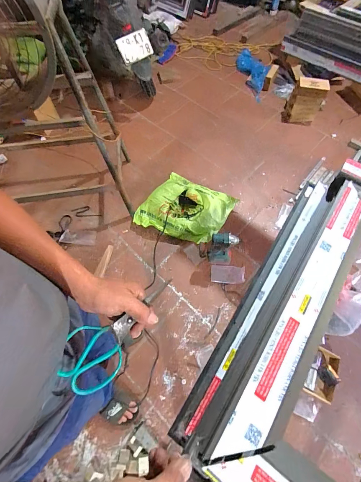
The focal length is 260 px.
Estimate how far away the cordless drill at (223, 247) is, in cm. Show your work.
Opposite edges: (210, 242), (239, 242)
Actual span ≈ 14.3 cm
Apparent span = 239 - 210 = 29 px
Depth = focal length · actual span / apparent span = 260 · 14.3 / 29 = 128.2 cm
